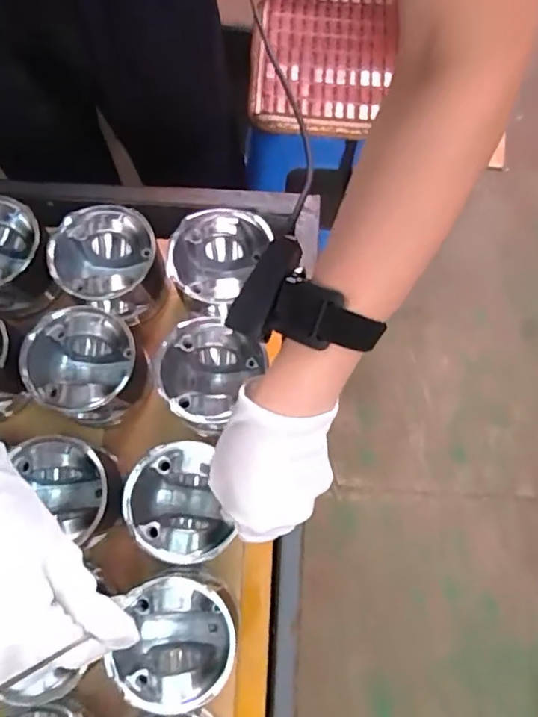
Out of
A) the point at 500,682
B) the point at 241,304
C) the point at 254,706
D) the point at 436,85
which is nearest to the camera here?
the point at 436,85

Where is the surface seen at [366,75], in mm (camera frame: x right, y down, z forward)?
(151, -438, 874)

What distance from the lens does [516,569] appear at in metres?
1.113

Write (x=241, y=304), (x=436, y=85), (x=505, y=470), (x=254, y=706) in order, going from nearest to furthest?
1. (x=436, y=85)
2. (x=241, y=304)
3. (x=254, y=706)
4. (x=505, y=470)

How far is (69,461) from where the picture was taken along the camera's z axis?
460mm

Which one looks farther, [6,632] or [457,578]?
[457,578]

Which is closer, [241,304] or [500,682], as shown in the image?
[241,304]

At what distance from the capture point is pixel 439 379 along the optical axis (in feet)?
4.137

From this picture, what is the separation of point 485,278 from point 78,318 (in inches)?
45.92

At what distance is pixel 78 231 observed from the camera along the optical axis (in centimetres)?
51.6

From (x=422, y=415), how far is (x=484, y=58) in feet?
3.389

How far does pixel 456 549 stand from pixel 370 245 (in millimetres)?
984

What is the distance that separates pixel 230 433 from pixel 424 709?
0.942m

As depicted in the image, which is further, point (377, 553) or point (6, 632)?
point (377, 553)

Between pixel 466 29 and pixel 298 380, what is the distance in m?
0.197

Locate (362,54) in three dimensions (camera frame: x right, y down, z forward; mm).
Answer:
(146, -474, 882)

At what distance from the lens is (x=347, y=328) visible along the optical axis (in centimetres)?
33.1

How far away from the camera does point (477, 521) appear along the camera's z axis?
3.772 feet

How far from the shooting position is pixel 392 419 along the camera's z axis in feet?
4.005

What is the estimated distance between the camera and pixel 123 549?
0.491 m

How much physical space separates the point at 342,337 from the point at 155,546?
0.758 feet

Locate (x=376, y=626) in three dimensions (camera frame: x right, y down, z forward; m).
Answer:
(0.208, 0.520, 1.098)

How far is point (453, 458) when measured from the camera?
1202mm
